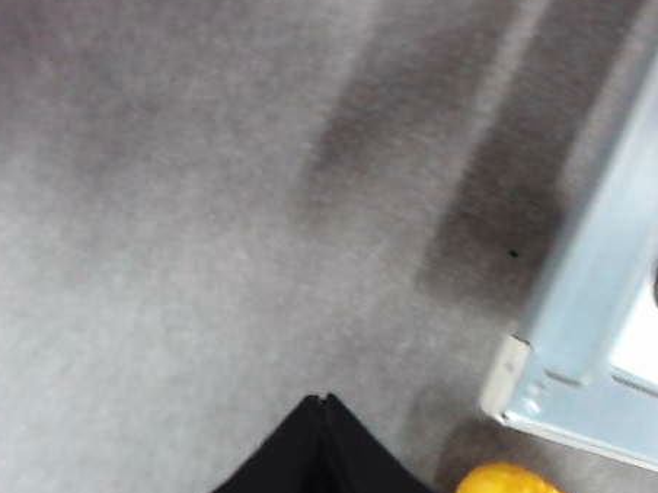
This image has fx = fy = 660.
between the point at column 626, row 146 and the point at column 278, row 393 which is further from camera the point at column 278, row 393
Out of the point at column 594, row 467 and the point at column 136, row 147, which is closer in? the point at column 136, row 147
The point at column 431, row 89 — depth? approx. 18.1 centimeters
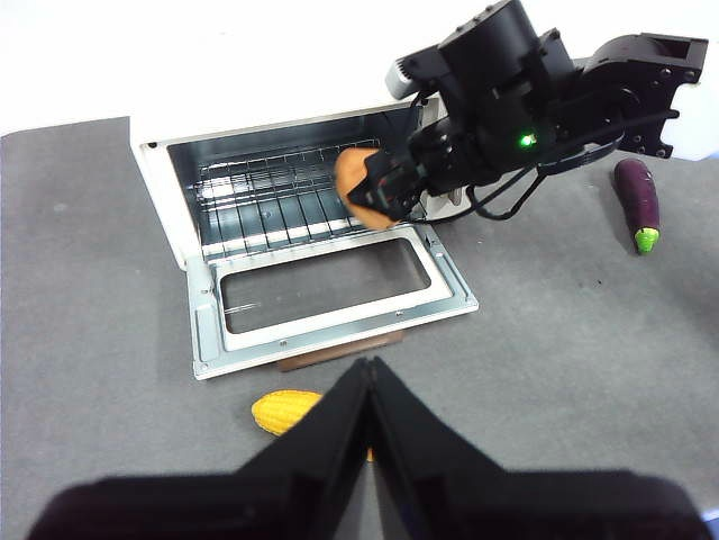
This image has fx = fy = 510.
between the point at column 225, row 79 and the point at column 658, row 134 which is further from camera the point at column 225, row 79
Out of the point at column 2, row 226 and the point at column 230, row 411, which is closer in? the point at column 230, row 411
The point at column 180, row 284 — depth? approx. 60.4 centimeters
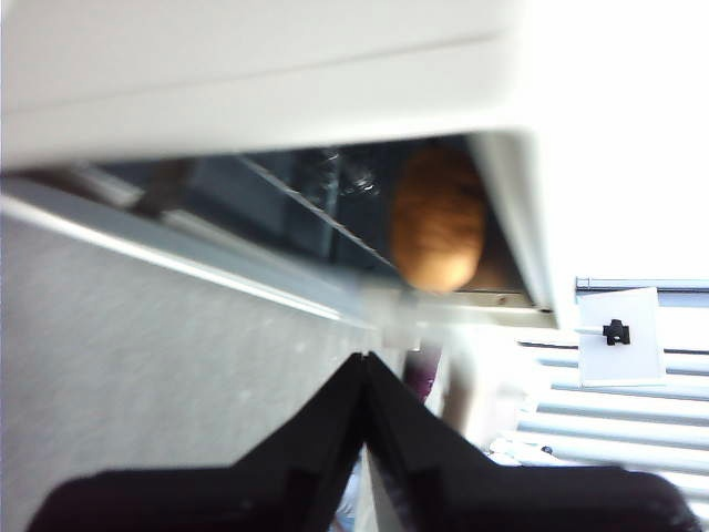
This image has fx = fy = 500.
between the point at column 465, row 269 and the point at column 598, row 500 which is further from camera the point at column 465, row 269
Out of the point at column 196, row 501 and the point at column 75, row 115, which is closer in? the point at column 196, row 501
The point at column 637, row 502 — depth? approx. 5.2 centimeters
